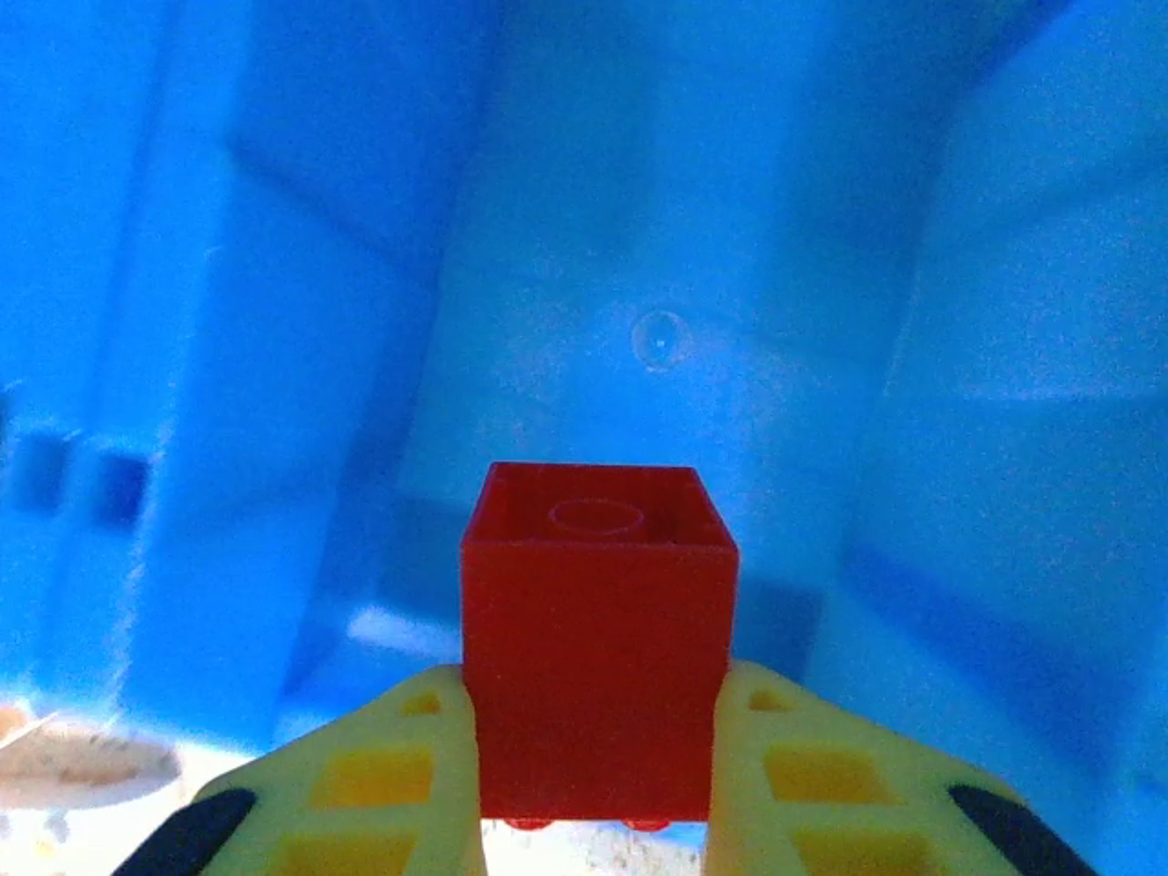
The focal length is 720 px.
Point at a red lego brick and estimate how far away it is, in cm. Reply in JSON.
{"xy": [597, 566], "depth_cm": 8.0}
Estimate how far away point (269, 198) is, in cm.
10.3
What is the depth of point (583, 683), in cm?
8.3
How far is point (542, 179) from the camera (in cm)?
19.6
